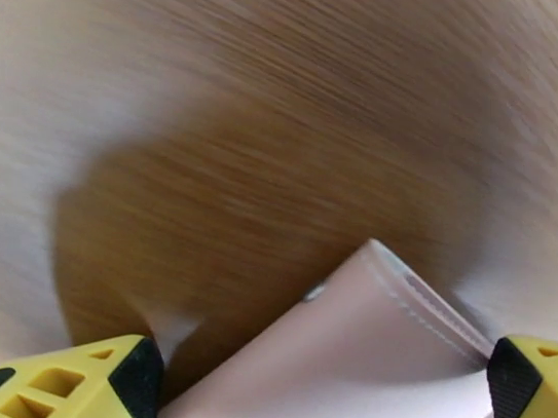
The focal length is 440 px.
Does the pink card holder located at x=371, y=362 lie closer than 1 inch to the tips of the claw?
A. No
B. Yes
B.
